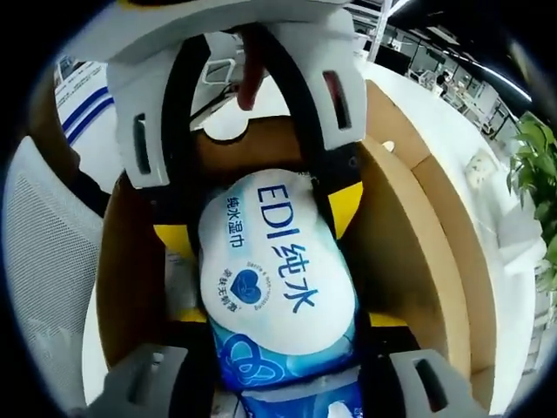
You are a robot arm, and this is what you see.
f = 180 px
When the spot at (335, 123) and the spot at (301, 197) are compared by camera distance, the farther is the spot at (301, 197).
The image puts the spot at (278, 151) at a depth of 11.7cm.
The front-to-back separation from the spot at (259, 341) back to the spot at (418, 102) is 36.7cm.
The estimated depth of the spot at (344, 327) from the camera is 6.9cm.
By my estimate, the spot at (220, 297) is 7.5cm from the camera.
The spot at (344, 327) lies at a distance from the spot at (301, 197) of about 7.3cm.
